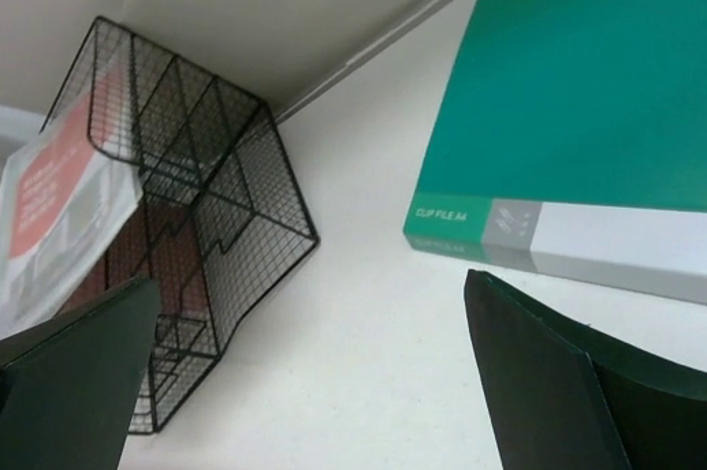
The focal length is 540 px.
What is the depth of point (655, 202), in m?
0.32
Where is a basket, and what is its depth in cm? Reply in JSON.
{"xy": [219, 228], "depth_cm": 77.9}
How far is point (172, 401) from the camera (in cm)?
73.3
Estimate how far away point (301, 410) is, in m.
0.53
